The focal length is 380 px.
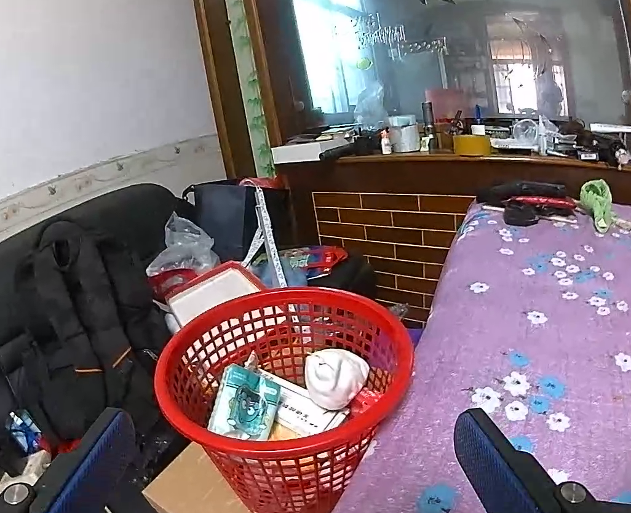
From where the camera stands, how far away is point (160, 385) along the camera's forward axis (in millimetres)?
256

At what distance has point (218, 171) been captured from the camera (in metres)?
1.733

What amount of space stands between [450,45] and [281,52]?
60.7cm

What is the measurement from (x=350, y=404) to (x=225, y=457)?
130mm

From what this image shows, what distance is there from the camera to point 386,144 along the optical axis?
1.106 m

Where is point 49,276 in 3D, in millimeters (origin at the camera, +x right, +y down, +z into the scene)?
(-551, 26, 645)

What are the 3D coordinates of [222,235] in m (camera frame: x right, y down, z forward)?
(-0.291, -0.070, 1.165)

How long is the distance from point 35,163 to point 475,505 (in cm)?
139.9

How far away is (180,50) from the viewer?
1.468 metres

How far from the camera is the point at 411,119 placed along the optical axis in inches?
42.66

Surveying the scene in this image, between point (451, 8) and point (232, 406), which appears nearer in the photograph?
point (232, 406)

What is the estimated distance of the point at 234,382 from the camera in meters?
0.294

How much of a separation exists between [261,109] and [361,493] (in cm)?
147.7

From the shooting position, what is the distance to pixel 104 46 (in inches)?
45.66

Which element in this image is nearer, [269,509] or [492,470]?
[492,470]

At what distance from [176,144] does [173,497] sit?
1.473 m

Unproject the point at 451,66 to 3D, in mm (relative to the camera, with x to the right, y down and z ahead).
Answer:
(435, -615, 1046)

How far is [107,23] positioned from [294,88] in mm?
837

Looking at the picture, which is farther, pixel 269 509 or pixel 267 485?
pixel 269 509

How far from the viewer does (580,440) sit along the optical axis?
0.191m

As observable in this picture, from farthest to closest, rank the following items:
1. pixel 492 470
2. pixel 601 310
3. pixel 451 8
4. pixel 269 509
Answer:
pixel 451 8 > pixel 601 310 > pixel 269 509 > pixel 492 470

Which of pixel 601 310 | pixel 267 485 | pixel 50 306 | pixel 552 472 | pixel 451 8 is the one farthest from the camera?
pixel 451 8

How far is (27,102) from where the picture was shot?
3.060 ft
